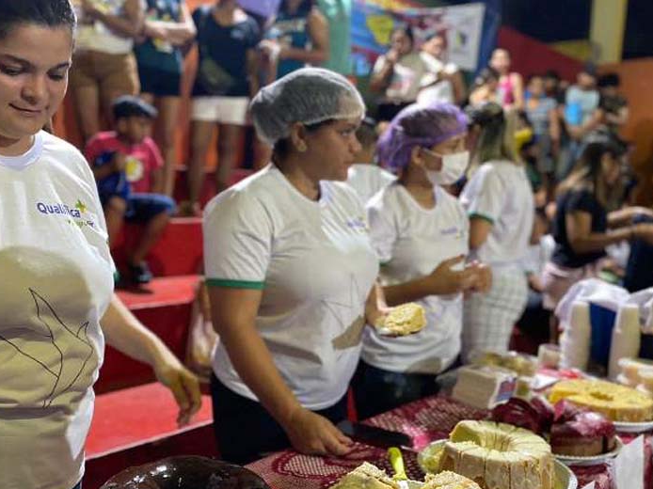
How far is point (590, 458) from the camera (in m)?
1.671
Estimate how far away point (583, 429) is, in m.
1.721
